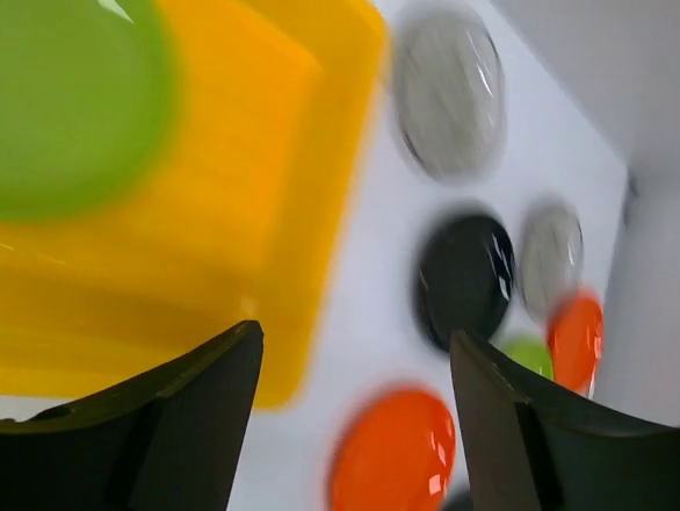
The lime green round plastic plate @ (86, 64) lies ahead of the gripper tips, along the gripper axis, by 5.5 inches.
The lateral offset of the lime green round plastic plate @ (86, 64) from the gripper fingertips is 5.3 inches to the left.
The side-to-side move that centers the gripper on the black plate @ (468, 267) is 3.9 inches to the right.
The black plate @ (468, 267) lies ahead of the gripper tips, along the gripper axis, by 8.5 inches.
